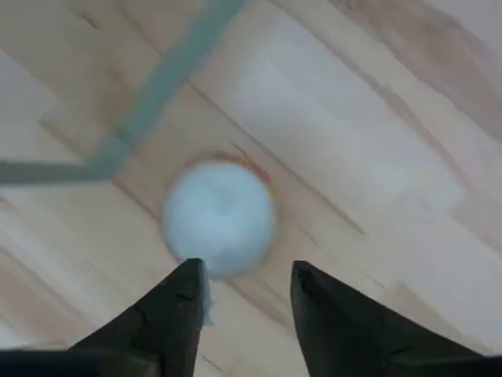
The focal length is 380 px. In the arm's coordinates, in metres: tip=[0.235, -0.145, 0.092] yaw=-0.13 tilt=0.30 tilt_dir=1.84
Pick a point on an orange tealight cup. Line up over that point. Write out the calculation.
Orange tealight cup: pixel (220, 218)
Where the gripper would land: (251, 237)
Offset right in the picture ≈ -0.015 m
Offset up in the picture ≈ 0.009 m
Picture right, in the arm's axes = (cos(yaw), sin(yaw)) = (cos(-0.13), sin(-0.13)) = (0.992, -0.130)
Picture up, in the arm's axes = (-sin(yaw), cos(yaw)) = (0.130, 0.992)
Move = offset right * picture right + offset up * picture up = -0.015 * (0.992, -0.130) + 0.009 * (0.130, 0.992) = (-0.014, 0.011) m
Target = tip + move = (0.235, -0.145) + (-0.014, 0.011) = (0.221, -0.134) m
Distance to move = sqrt((-0.014)^2 + 0.011^2) = 0.018 m
Already lined up (within 0.02 m)? 0.018 < 0.02, so yes
